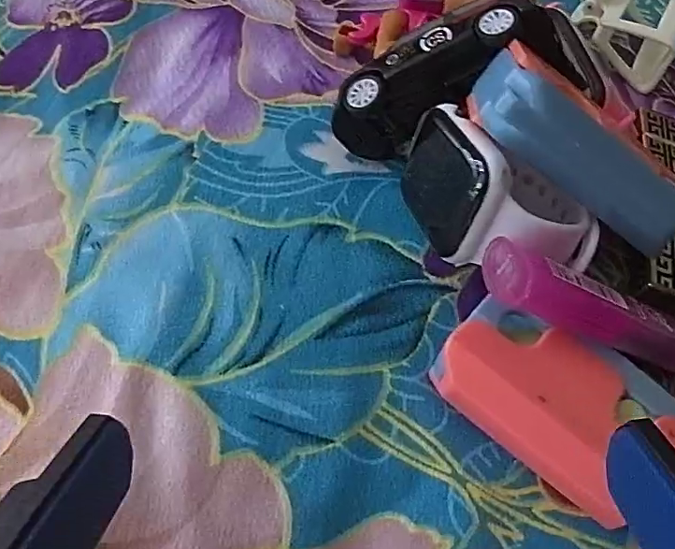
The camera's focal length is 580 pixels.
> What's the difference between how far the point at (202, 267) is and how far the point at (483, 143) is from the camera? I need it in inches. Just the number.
1.0
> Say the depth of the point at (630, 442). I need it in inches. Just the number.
3.8
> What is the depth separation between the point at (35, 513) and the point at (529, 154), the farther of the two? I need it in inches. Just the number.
2.0
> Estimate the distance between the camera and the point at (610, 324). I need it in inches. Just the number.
5.1
